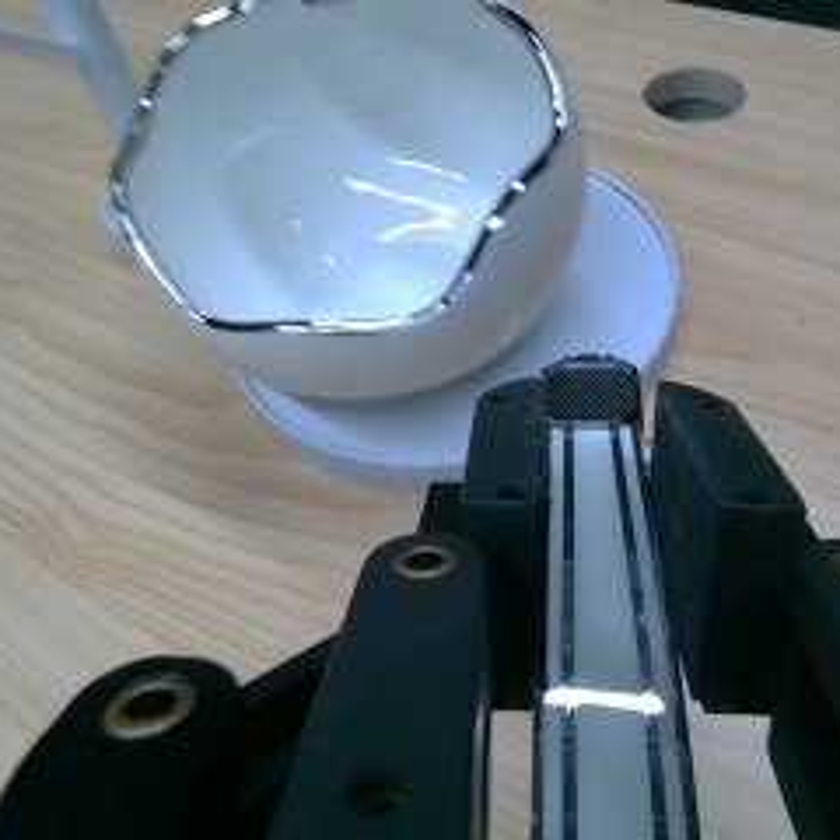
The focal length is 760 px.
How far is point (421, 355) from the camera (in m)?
0.209
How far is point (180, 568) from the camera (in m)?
0.237
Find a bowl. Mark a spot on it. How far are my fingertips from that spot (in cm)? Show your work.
Where the fingertips would meet: pixel (597, 464), depth: about 11.2 cm
Bowl: pixel (351, 166), depth: about 27.9 cm
Ahead = object depth - fingertip depth = 27.9 - 11.2 = 16.7 cm
Right of the fingertips: about -7.7 cm
Down from the fingertips: about -10.0 cm
Distance = sqrt(ahead^2 + right^2 + down^2) = sqrt(16.7^2 + (-7.7)^2 + (-10.0)^2) = 20.9 cm
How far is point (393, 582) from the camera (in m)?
0.069
